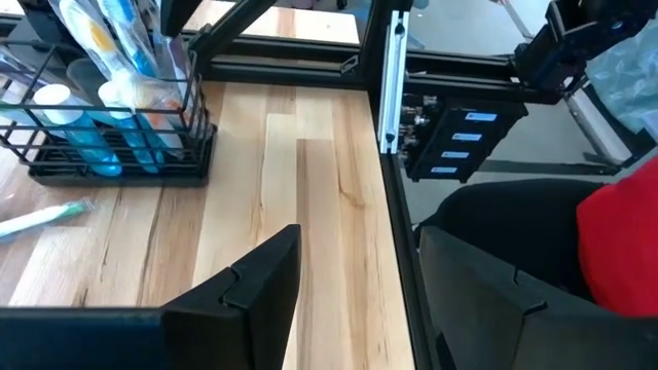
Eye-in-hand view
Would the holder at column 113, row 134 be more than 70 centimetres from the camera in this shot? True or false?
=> False
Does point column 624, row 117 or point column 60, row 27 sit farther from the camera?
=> point column 624, row 117
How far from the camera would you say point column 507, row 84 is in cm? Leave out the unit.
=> 46.4
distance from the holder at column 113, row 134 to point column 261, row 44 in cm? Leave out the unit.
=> 22.9
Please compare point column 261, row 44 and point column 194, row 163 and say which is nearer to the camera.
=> point column 194, row 163
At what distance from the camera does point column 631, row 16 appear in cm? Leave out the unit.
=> 35.3
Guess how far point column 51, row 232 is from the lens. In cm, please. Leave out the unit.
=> 28.4
